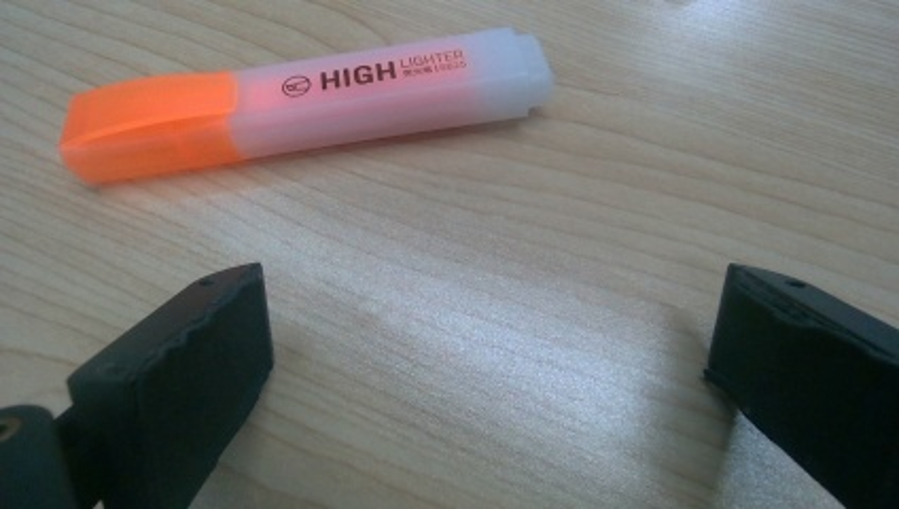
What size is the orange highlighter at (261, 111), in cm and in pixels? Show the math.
Real size ≈ 12.1 cm
Opposite edges: (60, 140), (549, 71)
Size in pixels = √((549 − 60)² + (140 − 71)²) = 494 px
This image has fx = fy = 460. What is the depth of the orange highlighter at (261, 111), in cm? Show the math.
Distance = focal length × real size / size in pixels = 460 × 12.1 / 494 = 11.3 cm
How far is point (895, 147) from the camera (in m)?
0.124
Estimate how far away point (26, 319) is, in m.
0.102
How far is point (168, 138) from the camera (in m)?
0.110
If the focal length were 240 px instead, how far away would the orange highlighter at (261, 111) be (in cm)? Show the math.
Distance = focal length × real size / size in pixels = 240 × 12.1 / 494 = 5.9 cm
